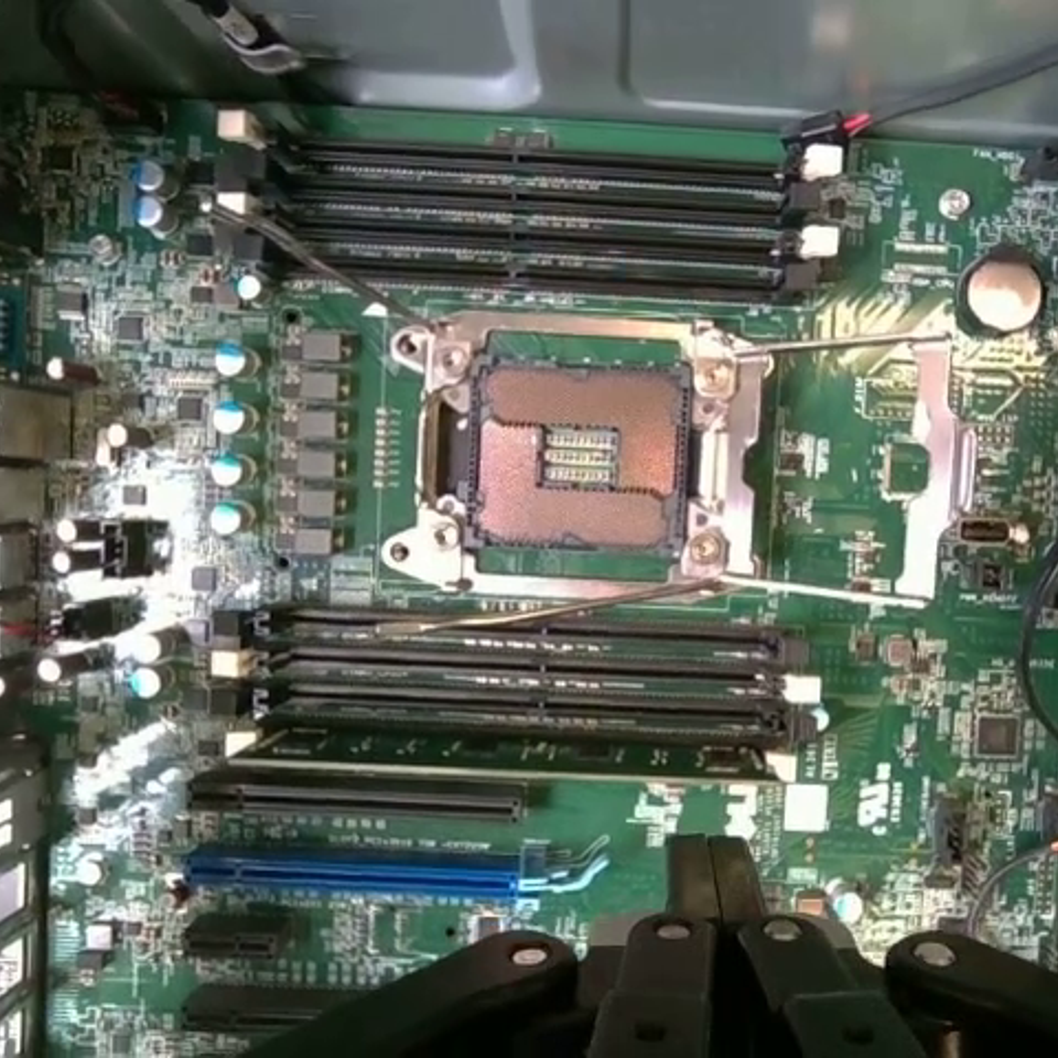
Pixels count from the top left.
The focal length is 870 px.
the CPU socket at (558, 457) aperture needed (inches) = 3.4
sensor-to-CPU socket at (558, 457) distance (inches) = 9.3
